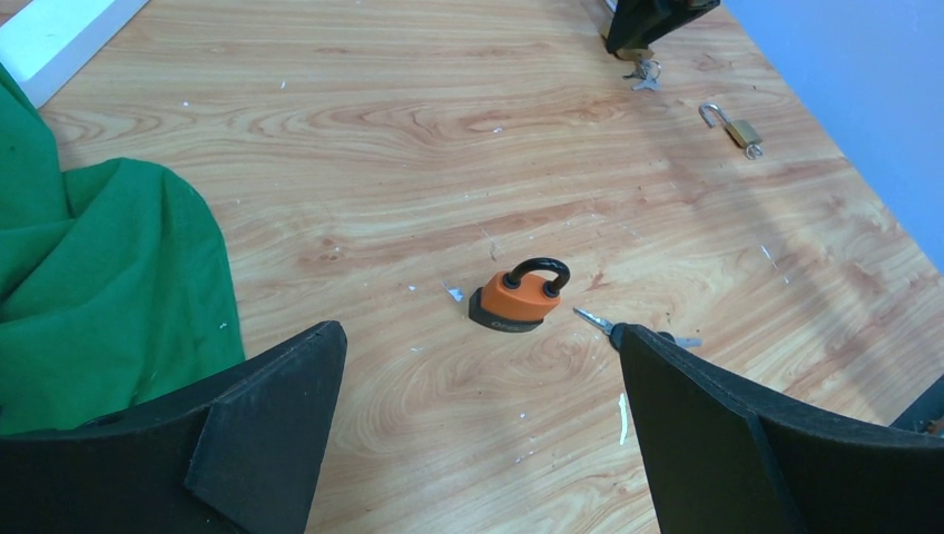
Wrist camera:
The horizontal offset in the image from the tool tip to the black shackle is three centimetres right.
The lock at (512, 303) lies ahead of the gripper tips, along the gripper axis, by eight centimetres.
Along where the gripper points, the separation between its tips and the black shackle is nine centimetres.
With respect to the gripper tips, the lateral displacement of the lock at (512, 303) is two centimetres right.
